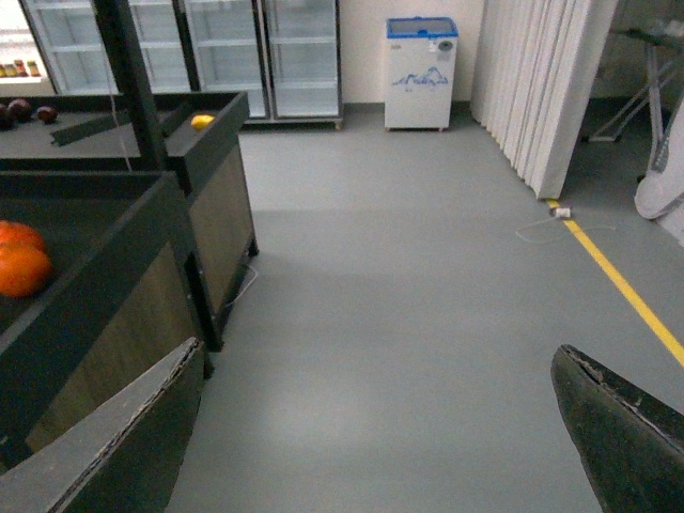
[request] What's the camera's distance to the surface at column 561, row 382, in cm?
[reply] 9.5 centimetres
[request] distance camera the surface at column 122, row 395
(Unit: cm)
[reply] 7.7 centimetres
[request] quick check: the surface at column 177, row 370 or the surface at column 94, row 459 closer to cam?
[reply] the surface at column 94, row 459
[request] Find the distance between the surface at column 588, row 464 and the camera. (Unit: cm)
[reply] 8.6 centimetres
